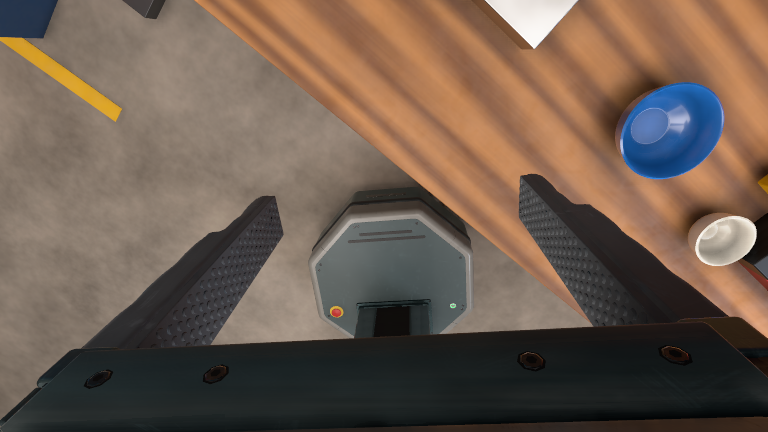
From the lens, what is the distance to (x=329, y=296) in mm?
1327

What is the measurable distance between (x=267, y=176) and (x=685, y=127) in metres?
1.264

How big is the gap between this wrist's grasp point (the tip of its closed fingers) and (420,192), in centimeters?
114.6

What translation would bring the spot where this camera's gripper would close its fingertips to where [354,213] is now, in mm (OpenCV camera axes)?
(-100, -3, 1010)

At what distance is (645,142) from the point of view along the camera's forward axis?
487 millimetres

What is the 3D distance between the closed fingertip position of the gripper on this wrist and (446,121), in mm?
321

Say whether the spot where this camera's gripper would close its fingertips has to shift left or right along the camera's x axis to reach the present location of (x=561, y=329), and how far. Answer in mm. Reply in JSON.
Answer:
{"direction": "right", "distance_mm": 28}

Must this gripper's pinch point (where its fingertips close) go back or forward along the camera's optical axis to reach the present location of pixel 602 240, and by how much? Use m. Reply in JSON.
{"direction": "back", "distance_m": 0.083}

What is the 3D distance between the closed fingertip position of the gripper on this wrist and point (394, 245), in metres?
1.034

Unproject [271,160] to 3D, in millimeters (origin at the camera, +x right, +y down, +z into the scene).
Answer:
(-414, -204, 1420)

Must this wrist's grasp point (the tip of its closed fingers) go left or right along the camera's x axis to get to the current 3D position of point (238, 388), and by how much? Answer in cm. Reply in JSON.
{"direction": "left", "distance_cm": 3.3}

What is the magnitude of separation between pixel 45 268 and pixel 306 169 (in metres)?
1.268

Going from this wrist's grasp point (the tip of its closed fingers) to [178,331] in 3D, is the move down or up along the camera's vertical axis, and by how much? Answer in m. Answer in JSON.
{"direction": "down", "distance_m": 0.041}

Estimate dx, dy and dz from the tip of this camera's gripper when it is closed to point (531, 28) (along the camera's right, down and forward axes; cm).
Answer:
(14.9, -19.2, 19.9)

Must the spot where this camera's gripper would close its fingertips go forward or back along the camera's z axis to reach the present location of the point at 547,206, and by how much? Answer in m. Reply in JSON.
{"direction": "back", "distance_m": 0.049}

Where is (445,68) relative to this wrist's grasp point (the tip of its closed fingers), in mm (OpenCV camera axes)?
(69, -176, 265)

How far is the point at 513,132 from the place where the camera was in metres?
0.499

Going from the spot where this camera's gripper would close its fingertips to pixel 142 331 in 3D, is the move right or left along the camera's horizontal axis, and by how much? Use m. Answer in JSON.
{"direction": "left", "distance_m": 0.074}

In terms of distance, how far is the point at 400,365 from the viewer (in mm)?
71

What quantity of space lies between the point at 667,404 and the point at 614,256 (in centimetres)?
6.6
